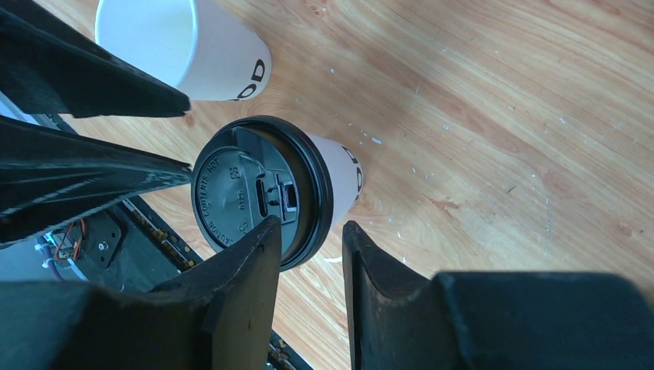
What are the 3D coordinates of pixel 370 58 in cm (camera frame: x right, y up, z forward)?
(3.5, 10.2, 26.9)

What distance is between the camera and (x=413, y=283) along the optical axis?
0.074m

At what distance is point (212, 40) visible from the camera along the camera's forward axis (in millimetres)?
211

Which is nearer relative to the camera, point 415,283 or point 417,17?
point 415,283

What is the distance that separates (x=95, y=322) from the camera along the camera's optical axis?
35 mm

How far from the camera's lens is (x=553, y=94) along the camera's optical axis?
0.742ft

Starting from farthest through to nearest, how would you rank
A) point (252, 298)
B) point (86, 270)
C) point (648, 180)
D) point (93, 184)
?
point (86, 270) > point (648, 180) > point (93, 184) > point (252, 298)

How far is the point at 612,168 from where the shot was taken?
8.62 inches

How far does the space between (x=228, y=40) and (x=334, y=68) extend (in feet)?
0.294

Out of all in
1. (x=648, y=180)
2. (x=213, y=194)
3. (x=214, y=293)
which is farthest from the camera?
(x=648, y=180)

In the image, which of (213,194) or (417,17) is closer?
(213,194)

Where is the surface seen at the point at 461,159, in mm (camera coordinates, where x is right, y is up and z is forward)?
(101, 19, 252)

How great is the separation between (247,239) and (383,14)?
0.224 meters

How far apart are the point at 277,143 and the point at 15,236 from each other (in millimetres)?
117

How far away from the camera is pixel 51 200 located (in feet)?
0.470

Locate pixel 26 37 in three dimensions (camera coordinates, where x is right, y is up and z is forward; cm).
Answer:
(-11.0, 5.4, 12.0)

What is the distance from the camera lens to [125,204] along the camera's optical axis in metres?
0.408

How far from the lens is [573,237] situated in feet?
0.759

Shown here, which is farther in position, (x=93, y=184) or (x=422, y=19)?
(x=422, y=19)

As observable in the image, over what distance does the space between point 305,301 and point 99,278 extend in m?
0.290

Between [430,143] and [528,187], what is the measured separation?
0.075 metres

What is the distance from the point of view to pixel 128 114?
16.6cm

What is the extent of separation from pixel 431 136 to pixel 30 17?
0.236m
